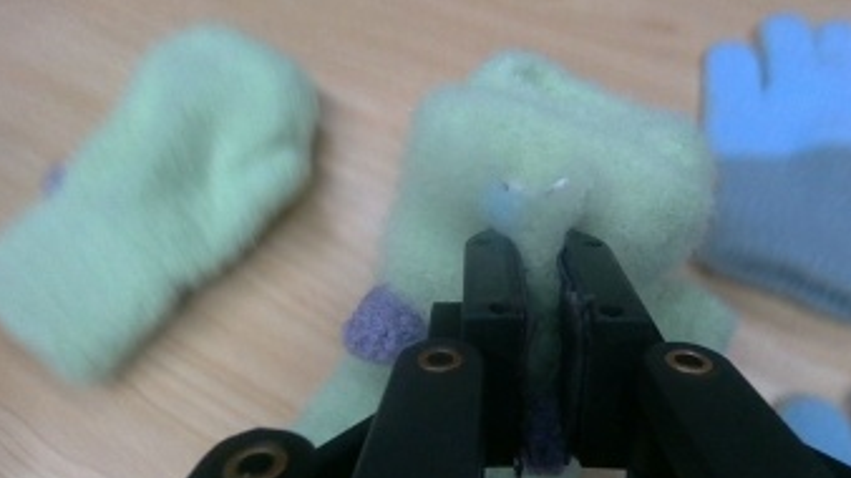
the fuzzy green glove at column 190, row 169 depth ... 164 millimetres
max dimension of the fuzzy green glove at column 190, row 169 ... 109 millimetres
